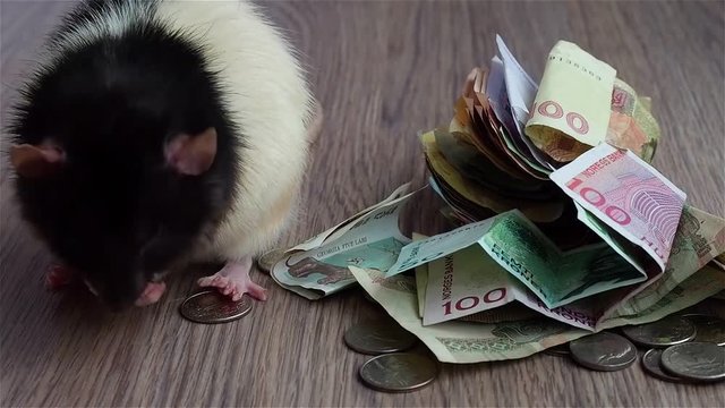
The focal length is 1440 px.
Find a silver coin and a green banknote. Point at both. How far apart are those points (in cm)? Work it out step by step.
Silver coin: pixel (662, 332), depth ≈ 45.9 cm
Green banknote: pixel (529, 260), depth ≈ 47.5 cm
Offset across the image ≈ 4.6 cm
Depth offset = 47.5 - 45.9 = 1.6 cm
Distance = √(offset across the image² + depth offset²) = √(4.6² + 1.6²) = 4.9 cm
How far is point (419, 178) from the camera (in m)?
0.57
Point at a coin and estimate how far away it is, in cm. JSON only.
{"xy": [399, 372], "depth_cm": 45.1}
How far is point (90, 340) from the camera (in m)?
0.48
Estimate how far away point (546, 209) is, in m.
0.51
